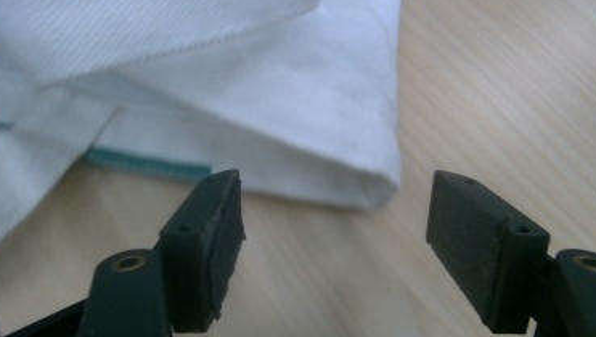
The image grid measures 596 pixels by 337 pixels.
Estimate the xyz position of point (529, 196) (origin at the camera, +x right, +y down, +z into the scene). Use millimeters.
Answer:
(104, 13, 154)

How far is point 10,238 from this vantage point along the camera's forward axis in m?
0.112

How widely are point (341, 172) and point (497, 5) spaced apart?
164 mm

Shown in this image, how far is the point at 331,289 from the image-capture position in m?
0.122

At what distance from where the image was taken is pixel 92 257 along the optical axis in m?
0.114

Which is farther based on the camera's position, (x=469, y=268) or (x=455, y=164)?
(x=455, y=164)

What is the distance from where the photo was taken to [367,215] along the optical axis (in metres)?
0.136

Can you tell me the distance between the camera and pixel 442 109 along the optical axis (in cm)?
16.5

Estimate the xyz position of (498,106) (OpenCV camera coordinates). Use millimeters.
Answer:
(101, -31, 173)

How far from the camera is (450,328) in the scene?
0.406 ft

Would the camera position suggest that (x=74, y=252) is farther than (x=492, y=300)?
Yes

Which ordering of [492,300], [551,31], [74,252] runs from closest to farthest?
1. [492,300]
2. [74,252]
3. [551,31]

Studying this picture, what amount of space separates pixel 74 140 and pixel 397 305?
12.0 centimetres

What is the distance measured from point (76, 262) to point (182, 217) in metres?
0.064

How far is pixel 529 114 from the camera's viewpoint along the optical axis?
6.87 inches

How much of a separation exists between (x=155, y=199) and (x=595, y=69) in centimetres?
24.6

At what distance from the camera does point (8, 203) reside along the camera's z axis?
0.112m

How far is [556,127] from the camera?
0.175 meters

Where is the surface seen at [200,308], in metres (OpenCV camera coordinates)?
(-0.019, 0.028, 0.068)

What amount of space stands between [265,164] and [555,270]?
85 mm

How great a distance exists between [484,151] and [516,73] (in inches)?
2.36

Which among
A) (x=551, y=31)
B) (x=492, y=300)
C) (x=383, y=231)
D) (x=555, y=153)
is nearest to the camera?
(x=492, y=300)

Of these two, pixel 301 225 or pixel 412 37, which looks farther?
pixel 412 37
